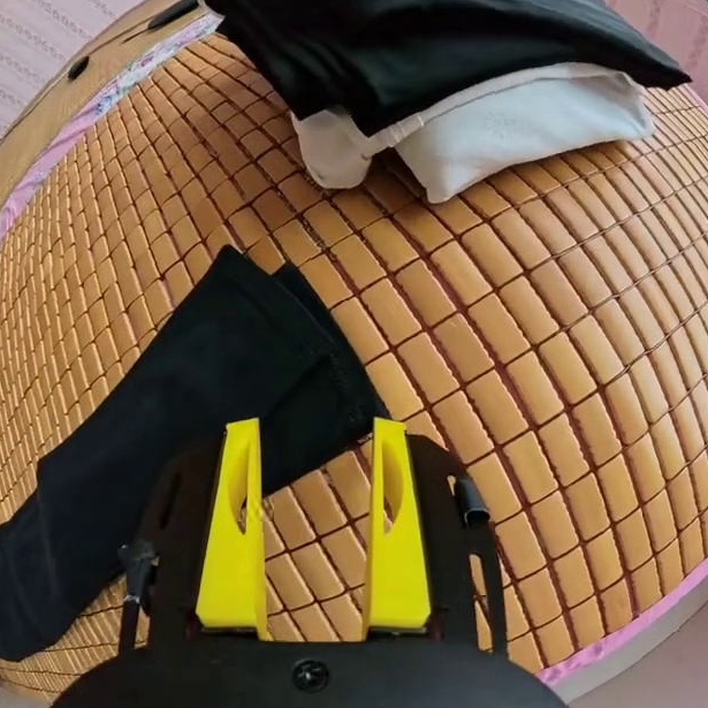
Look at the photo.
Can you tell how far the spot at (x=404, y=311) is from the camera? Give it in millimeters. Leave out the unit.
201

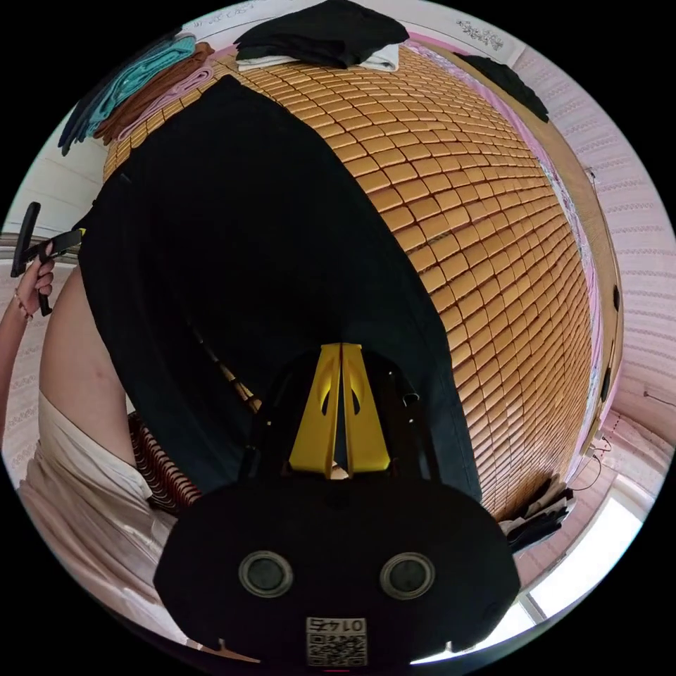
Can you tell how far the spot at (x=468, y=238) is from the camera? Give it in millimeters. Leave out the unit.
162

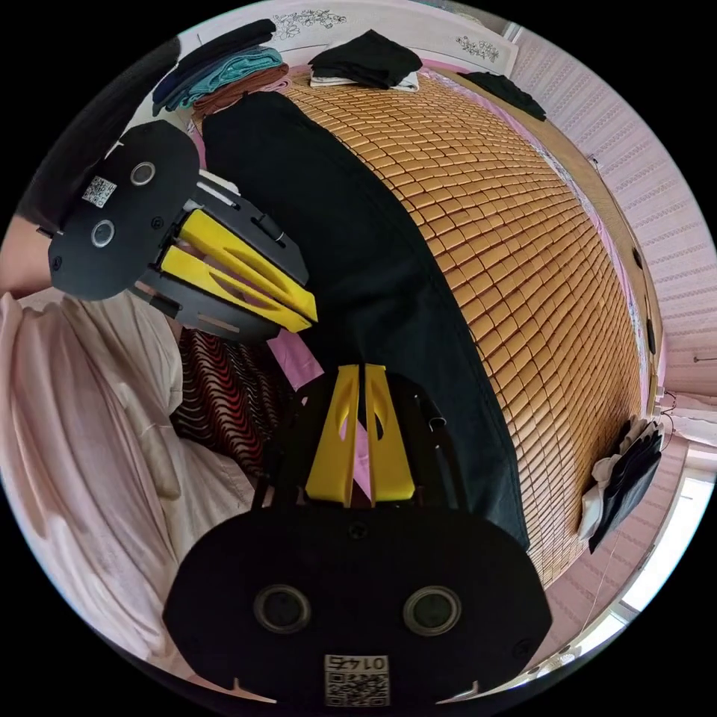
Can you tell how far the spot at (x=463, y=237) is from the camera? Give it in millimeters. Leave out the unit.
256

